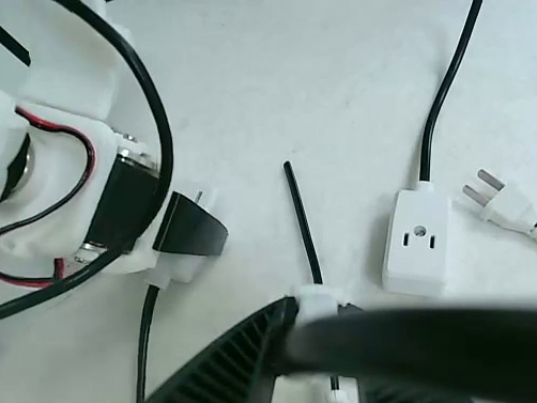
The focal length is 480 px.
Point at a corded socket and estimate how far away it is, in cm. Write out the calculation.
Pixel: (418, 241)
Edges: (411, 294), (423, 190)
Apparent size = sqrt((423 - 411)**2 + (294 - 190)**2) = 105 px
Physical size ~ 5.1 cm
Distance from the camera = focal length * physical size / apparent size = 480 * 5.1 / 105 = 23.3 cm
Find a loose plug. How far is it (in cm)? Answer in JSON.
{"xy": [502, 205], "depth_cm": 22.4}
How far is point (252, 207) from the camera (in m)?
0.26
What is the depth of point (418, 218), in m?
0.22
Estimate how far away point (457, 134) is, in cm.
26.4
